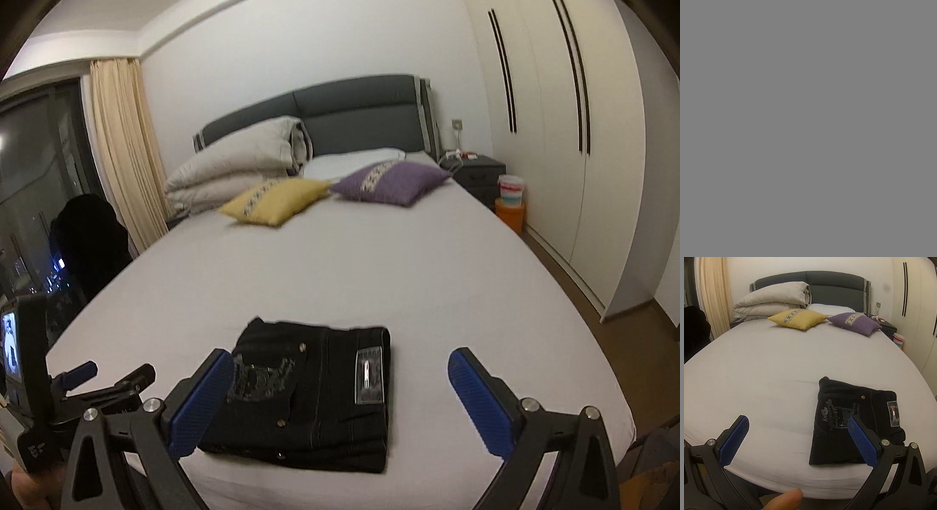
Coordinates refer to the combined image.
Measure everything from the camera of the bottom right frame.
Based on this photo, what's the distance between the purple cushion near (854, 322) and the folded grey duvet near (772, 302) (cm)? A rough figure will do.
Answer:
Roughly 121 centimeters
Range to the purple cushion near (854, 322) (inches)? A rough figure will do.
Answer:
Roughly 39 inches
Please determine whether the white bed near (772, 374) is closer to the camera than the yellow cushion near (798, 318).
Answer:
Yes
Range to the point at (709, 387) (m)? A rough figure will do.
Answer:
Roughly 0.46 meters
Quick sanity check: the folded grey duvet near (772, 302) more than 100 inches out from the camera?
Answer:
No
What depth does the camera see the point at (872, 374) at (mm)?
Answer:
Roughly 549 millimeters
